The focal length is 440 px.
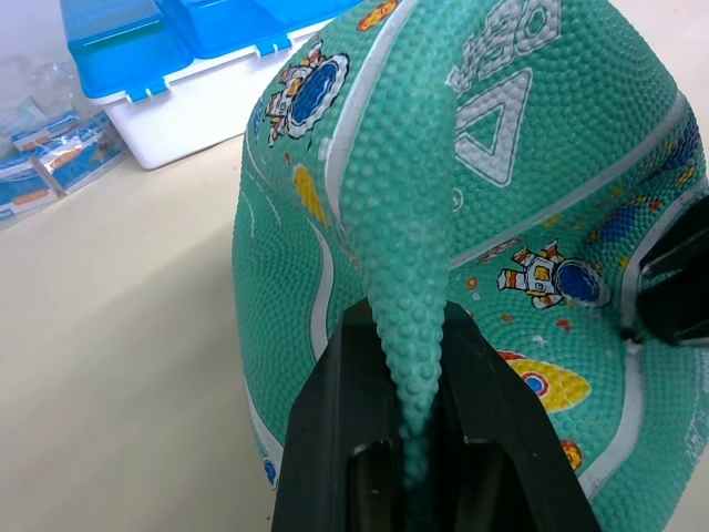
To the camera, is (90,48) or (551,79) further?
(90,48)

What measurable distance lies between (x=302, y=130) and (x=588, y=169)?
87 mm

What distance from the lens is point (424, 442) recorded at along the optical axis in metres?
0.061

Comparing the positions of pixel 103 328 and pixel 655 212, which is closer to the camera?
pixel 655 212

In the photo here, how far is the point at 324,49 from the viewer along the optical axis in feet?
0.297

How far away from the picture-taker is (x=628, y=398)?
0.121 meters

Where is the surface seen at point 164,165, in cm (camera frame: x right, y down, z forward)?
(-15.1, -8.0, 34.6)

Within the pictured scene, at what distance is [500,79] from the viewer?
0.358 ft

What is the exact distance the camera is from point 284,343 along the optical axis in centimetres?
11.5

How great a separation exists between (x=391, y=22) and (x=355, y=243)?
40 millimetres

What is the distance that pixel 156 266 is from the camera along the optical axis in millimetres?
270

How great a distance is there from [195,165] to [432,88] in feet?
1.008

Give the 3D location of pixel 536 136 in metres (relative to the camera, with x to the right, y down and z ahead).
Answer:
(0.050, -0.035, 0.118)

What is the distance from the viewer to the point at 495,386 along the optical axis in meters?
0.061

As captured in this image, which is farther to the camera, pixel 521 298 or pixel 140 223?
pixel 140 223

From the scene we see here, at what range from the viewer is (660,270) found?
12.6 centimetres

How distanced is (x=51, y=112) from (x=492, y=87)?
36.2 centimetres
